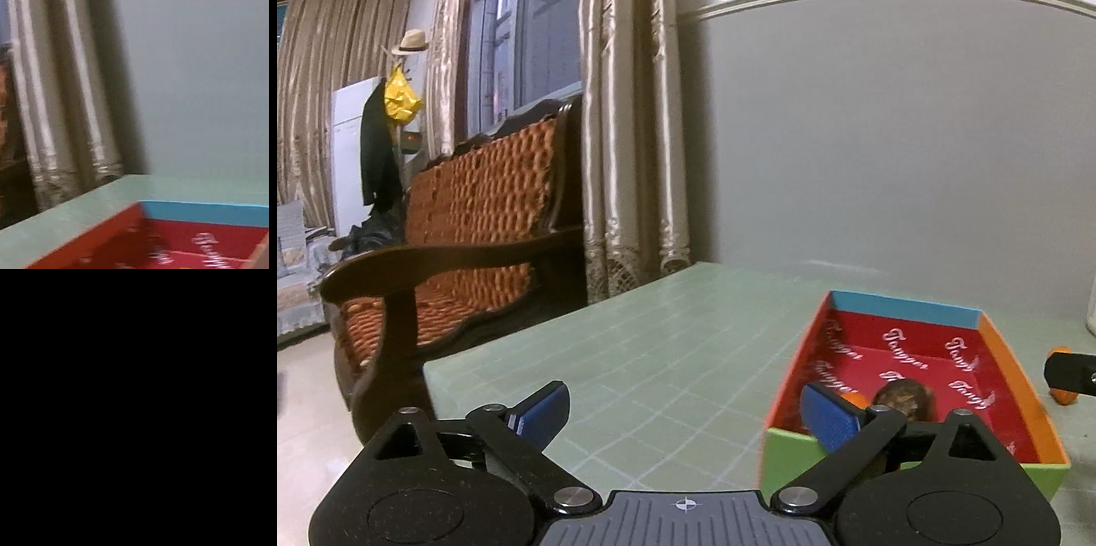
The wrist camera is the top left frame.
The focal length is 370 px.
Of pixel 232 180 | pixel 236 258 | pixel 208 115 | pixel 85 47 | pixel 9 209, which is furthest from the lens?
pixel 9 209

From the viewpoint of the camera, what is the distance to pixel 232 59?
630 millimetres

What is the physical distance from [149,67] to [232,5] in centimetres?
23.4

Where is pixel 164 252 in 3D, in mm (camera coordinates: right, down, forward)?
(31, 127, 387)

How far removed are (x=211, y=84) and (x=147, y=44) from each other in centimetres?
18.2

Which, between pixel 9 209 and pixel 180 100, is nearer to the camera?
pixel 180 100

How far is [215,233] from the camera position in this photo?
1.150ft

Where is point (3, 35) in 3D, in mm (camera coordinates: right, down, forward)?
(-604, -467, 1611)

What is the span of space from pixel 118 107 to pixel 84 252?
0.57 m

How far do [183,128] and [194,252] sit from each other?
1.319ft

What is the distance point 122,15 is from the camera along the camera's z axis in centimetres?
81.6

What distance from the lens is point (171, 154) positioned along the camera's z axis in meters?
0.79

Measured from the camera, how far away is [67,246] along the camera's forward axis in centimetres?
32.1

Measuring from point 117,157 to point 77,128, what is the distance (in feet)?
0.39

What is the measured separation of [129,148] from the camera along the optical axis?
883 mm

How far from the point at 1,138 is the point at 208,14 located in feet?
2.09

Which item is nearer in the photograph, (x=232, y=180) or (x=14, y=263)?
(x=14, y=263)

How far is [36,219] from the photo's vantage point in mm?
606

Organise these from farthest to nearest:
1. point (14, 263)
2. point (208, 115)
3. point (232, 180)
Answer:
point (208, 115)
point (232, 180)
point (14, 263)

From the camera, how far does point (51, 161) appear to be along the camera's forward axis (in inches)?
32.73

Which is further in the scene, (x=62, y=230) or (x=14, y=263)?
(x=62, y=230)

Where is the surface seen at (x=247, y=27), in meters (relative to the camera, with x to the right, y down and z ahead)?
(0.184, -0.184, 0.594)

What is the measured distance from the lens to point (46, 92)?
822 millimetres
